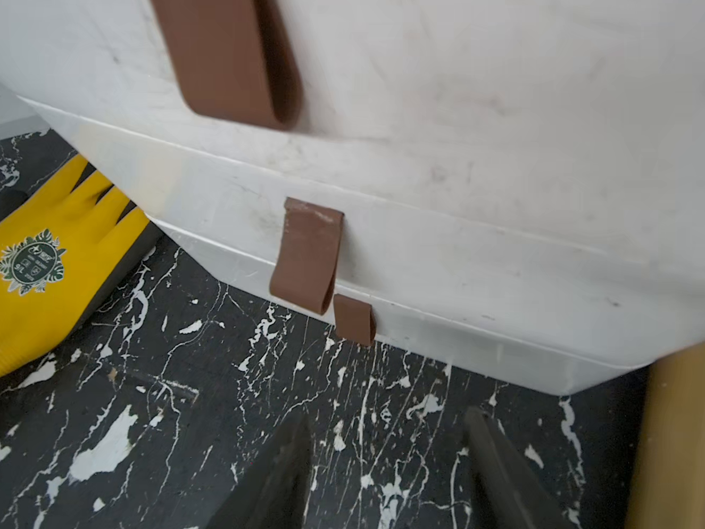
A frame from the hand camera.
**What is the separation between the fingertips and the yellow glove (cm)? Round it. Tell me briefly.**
Straight-line range from the fingertips to the yellow glove: 29 cm.

